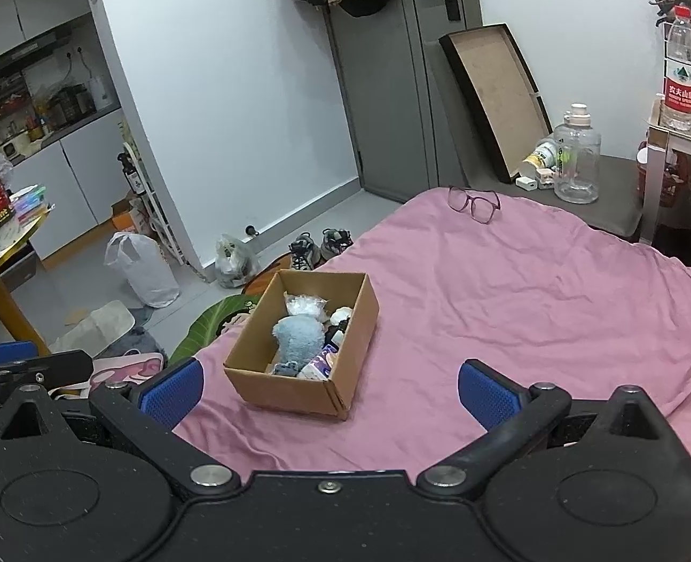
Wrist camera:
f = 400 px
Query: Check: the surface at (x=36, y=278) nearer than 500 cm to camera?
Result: yes
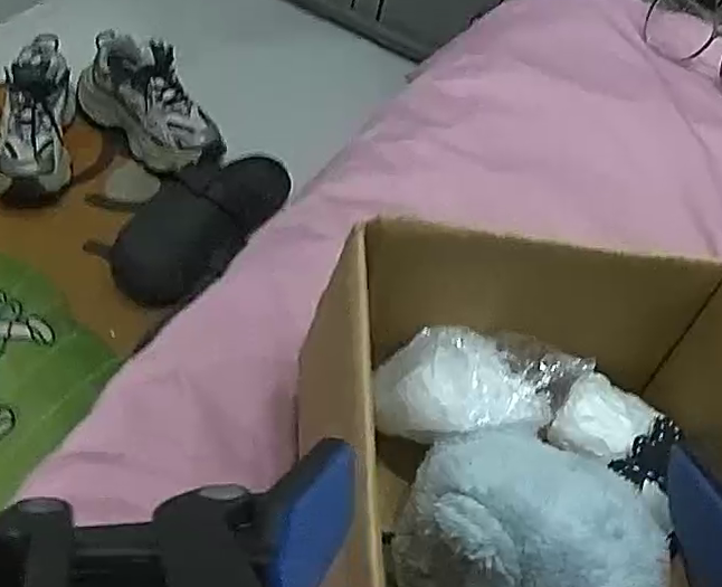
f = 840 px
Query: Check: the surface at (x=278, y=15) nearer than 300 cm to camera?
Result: yes
